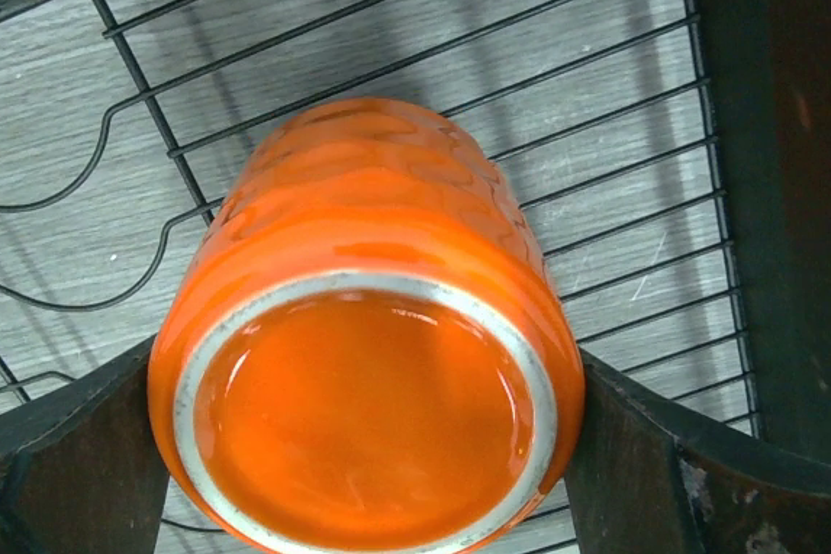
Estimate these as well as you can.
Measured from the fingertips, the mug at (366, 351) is 46 millimetres away.
